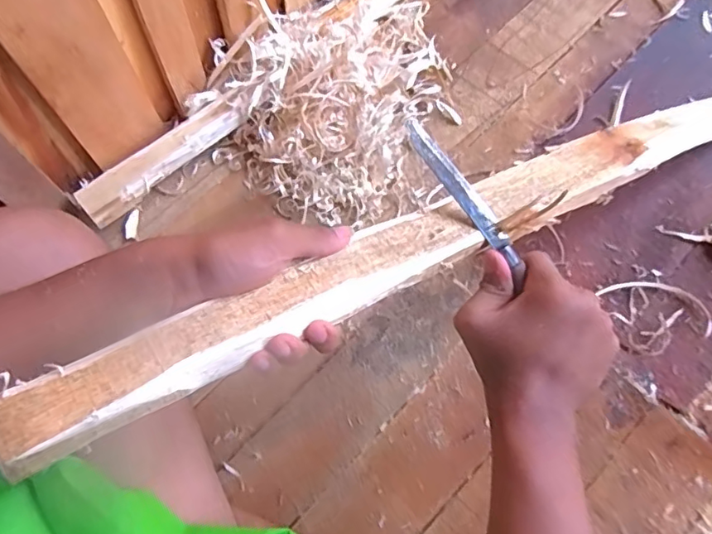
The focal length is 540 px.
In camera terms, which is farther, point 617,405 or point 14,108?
point 617,405

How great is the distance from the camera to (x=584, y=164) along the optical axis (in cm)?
46.9

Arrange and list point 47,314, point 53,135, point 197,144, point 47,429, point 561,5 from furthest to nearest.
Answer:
point 561,5 > point 197,144 > point 53,135 > point 47,314 > point 47,429

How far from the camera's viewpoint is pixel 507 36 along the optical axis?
2.354 ft

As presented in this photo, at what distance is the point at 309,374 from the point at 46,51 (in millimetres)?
393

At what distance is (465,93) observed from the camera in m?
0.683

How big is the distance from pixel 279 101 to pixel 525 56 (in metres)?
0.331

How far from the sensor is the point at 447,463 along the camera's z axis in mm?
543

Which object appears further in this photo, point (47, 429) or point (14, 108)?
point (14, 108)

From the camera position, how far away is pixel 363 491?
531 mm

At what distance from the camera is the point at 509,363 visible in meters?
0.372

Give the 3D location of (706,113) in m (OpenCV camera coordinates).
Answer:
(0.360, -0.159, 0.586)

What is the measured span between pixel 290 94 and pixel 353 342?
0.950ft

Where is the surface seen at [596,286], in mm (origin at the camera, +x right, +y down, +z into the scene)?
(255, 20, 601)

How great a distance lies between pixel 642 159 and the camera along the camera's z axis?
0.500m

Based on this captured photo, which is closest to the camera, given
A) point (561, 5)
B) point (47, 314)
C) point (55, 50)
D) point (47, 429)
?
point (47, 429)

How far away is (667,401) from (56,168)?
0.682 meters

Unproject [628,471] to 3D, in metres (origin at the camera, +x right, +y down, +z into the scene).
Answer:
(0.258, 0.194, 0.543)

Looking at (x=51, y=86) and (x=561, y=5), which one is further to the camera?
(x=561, y=5)

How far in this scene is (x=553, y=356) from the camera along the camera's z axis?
1.224ft

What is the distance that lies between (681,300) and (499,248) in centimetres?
31.1

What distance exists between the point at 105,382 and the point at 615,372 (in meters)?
0.501

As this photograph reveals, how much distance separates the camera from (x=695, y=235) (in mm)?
615
